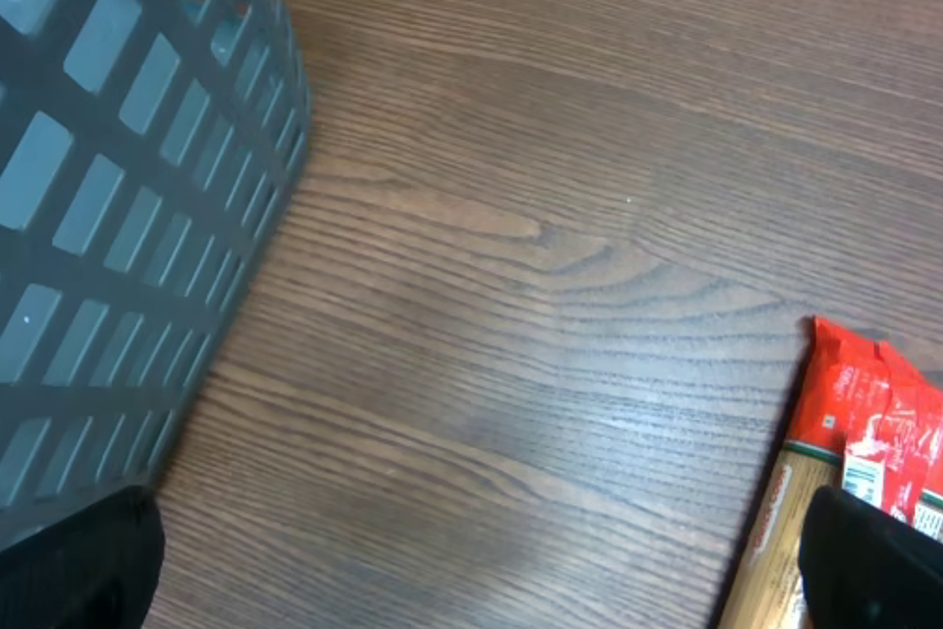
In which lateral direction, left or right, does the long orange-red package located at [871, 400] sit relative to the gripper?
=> right
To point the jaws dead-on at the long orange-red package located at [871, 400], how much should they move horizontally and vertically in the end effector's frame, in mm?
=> right by 182 / down by 87
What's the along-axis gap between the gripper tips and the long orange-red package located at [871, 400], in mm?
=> 157
